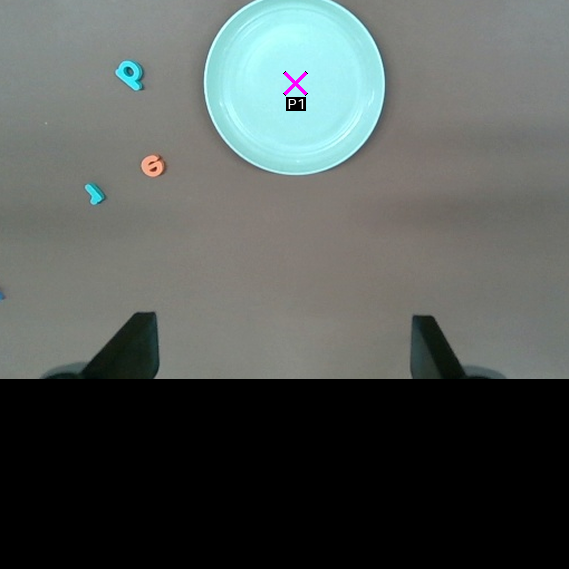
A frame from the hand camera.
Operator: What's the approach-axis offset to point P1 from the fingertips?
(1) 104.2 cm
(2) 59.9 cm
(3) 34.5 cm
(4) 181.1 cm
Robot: (3) 34.5 cm
